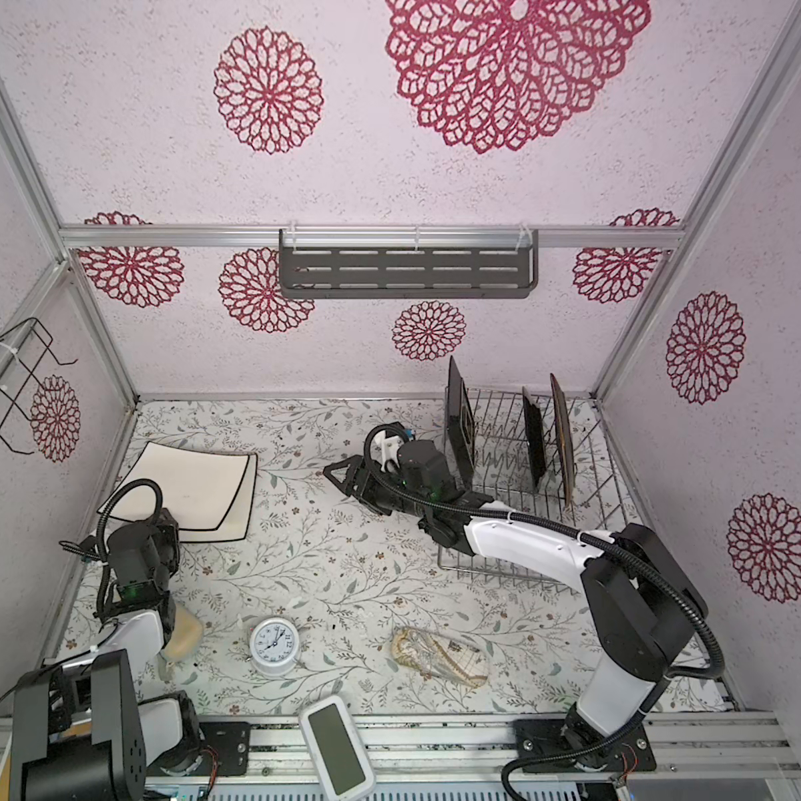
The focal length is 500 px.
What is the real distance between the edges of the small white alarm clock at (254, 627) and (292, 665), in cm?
8.8
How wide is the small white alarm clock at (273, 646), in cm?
8.6
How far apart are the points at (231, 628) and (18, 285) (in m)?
0.70
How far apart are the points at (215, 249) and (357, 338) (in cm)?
36.1
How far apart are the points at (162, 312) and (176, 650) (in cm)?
69.4
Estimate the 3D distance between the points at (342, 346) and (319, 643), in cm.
65.7
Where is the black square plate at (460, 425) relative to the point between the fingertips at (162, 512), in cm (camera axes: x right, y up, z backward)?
54.2, 15.7, -2.8
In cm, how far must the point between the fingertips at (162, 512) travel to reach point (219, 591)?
18.1
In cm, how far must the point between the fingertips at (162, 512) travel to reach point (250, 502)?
18.9
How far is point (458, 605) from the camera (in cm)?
90.8
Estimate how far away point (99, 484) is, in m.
1.13
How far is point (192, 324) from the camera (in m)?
1.11
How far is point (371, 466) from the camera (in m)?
0.77
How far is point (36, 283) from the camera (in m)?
0.90
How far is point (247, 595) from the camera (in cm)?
91.4
